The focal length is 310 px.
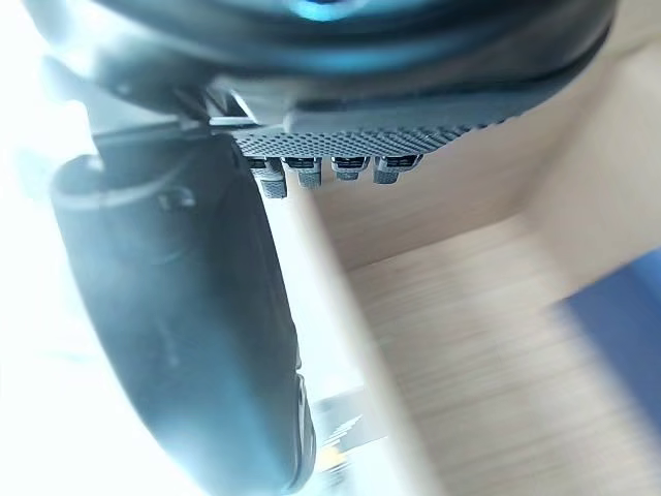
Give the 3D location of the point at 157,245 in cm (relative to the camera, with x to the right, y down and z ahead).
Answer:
(-2.9, -0.1, 5.0)

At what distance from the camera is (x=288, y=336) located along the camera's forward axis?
0.074m

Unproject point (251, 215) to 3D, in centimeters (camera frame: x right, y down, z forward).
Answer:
(-1.7, -0.7, 6.1)

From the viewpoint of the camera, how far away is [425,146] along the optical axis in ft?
0.257

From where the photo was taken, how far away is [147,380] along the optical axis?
59 mm

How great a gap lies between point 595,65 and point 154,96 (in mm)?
403

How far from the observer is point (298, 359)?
0.087 meters

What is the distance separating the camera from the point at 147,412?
0.202 ft

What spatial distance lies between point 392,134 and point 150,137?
47 millimetres

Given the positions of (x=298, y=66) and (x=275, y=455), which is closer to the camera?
(x=298, y=66)

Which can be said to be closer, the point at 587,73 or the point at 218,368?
the point at 218,368

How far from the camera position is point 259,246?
0.063m

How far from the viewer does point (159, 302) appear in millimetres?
54

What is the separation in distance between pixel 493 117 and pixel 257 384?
0.240ft

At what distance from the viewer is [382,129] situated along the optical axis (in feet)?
0.206

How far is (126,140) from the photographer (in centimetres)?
4.7

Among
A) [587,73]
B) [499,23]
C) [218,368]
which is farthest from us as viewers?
[587,73]

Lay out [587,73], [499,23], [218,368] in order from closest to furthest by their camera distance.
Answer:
1. [499,23]
2. [218,368]
3. [587,73]

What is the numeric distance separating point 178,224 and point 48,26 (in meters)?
0.030

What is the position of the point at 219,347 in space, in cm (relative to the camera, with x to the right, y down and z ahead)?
(-2.3, 1.9, 6.0)

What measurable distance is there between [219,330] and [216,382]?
0.042 ft

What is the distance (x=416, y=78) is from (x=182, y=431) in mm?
80

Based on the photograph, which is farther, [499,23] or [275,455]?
[275,455]
